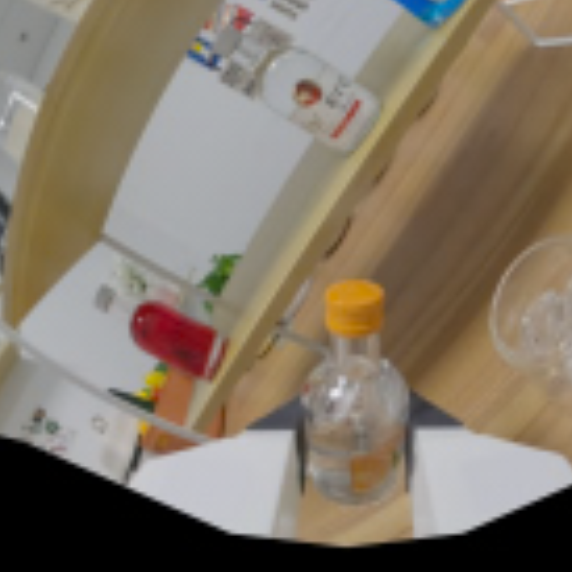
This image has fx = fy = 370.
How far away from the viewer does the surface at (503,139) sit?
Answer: About 30.3 centimetres
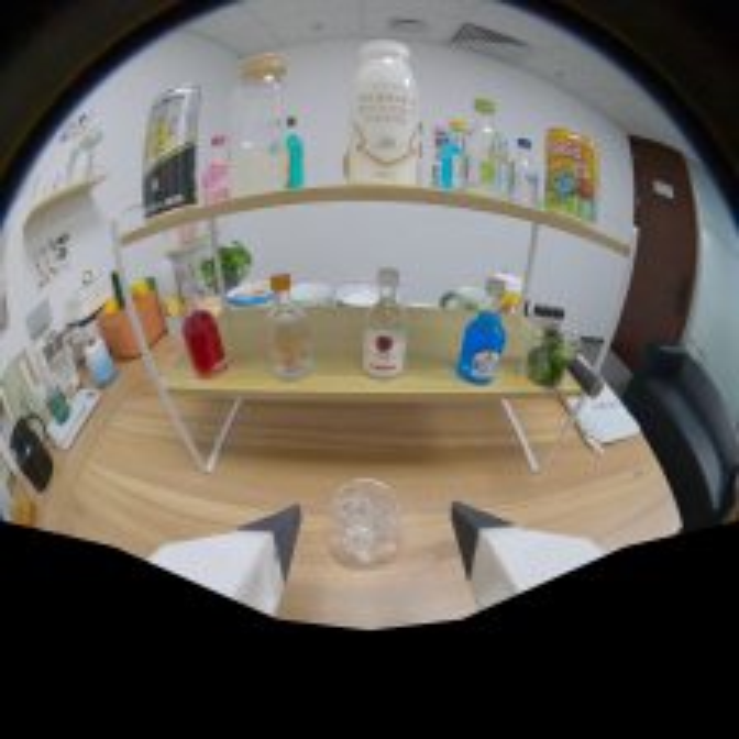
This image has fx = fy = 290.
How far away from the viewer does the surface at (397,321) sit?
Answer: About 24.0 centimetres
